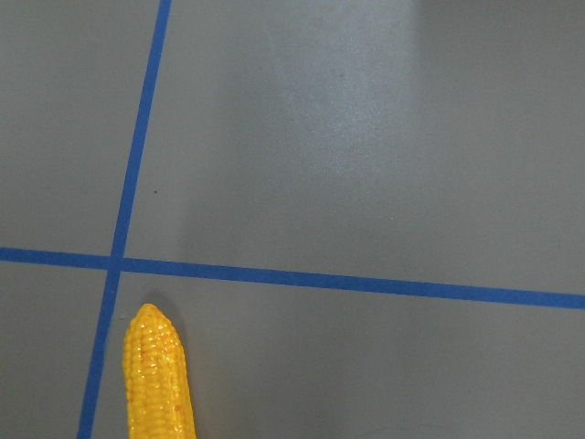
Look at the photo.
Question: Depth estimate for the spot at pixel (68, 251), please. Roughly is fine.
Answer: 32 centimeters

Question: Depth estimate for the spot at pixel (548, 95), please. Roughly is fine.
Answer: 33 centimeters

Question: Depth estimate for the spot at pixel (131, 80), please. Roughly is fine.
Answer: 35 centimeters

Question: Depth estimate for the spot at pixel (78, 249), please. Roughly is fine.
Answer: 32 centimeters

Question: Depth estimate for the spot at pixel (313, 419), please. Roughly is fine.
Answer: 29 centimeters

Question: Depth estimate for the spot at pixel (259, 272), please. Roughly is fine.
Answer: 31 centimeters

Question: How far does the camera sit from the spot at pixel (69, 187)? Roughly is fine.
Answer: 33 centimeters

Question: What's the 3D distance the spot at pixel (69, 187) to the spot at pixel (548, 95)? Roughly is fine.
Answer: 38 centimeters

